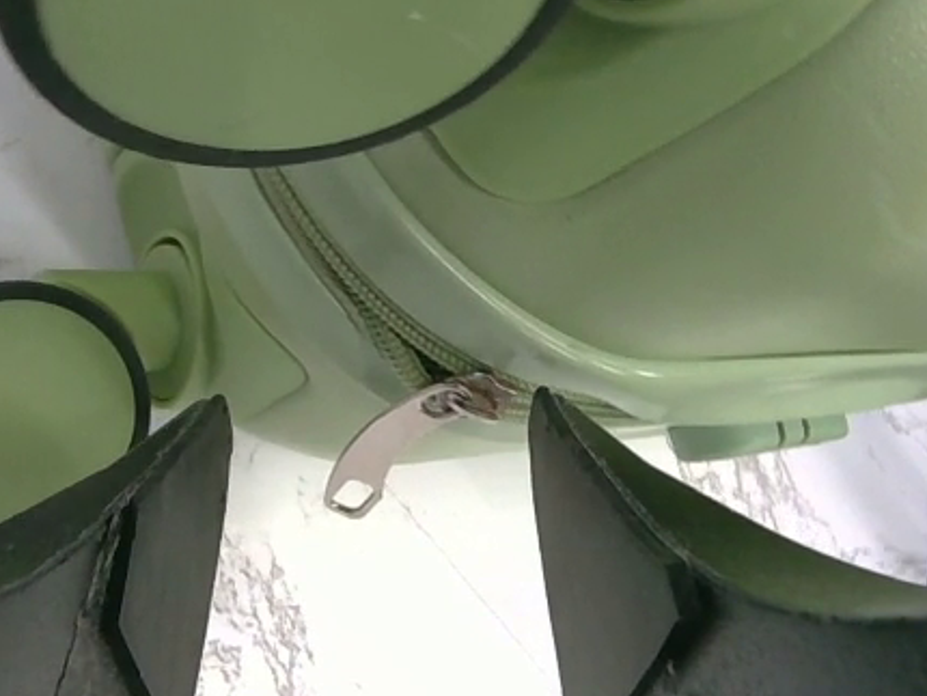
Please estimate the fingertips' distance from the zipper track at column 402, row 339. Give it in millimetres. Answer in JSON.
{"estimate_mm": 15}
